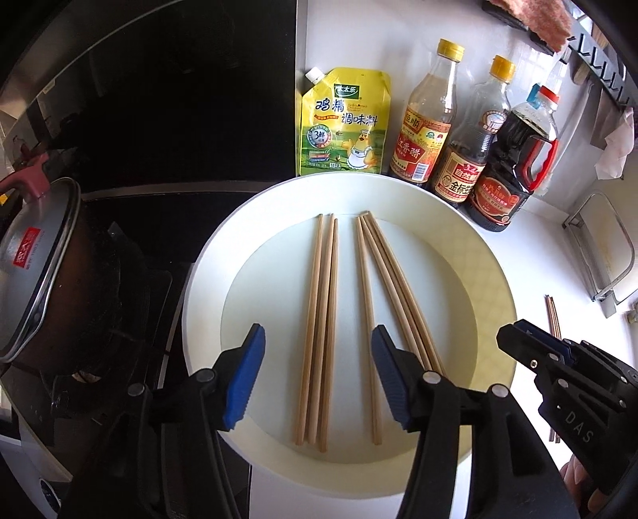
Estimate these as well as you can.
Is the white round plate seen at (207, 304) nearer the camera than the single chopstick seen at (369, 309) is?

yes

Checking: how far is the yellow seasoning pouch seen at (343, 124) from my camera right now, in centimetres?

30.7cm

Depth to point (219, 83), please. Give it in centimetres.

20.6cm

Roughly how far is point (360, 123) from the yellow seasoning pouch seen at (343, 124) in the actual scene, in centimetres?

2.4cm

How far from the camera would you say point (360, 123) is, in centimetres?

30.2cm

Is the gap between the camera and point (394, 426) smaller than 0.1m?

no

